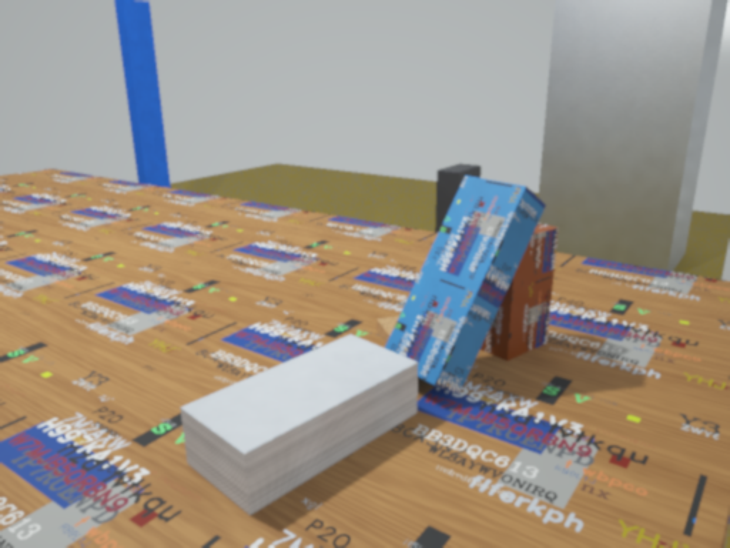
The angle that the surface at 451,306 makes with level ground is 56°.
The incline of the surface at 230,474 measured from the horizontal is 90°.
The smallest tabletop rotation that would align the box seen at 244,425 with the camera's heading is 45°.
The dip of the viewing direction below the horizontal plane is 19°.
